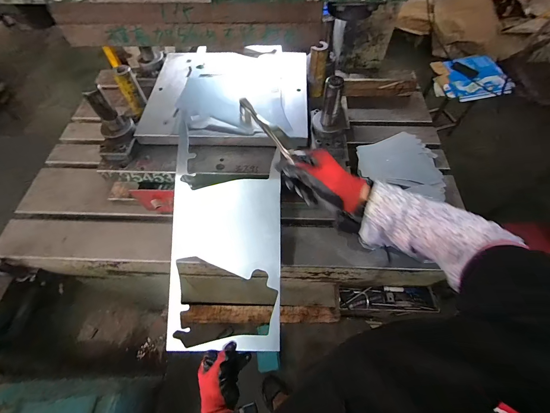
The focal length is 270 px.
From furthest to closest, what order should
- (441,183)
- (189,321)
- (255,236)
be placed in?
(189,321) → (441,183) → (255,236)

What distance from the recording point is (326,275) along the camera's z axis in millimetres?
710

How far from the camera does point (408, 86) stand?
0.98 metres

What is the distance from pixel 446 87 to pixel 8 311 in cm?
306.7

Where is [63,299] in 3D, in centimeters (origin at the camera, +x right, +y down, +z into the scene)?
(-126.4, 55.4, 159.3)

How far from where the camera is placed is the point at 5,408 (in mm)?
527

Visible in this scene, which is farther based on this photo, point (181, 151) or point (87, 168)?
point (87, 168)

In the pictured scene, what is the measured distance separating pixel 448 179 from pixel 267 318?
0.98 metres

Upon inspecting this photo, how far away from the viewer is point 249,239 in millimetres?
589

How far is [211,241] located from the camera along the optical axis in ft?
1.92

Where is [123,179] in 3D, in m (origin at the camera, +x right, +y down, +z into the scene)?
(-0.367, -0.066, 0.644)

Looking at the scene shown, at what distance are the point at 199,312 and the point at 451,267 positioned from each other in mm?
1197

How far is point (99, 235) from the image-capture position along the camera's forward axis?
750 millimetres

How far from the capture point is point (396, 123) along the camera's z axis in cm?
93.0

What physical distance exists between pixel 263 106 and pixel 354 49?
2.039 ft

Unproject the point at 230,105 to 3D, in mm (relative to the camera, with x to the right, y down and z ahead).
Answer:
(-101, -231, 609)

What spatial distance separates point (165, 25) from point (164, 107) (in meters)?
0.28

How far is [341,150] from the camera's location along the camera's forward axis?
2.052 feet

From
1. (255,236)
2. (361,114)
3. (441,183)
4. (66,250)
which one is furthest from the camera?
(361,114)

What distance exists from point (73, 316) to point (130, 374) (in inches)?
19.31

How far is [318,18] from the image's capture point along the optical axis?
1.263 feet

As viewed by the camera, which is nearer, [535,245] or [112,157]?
[112,157]

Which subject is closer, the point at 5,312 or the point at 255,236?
the point at 255,236
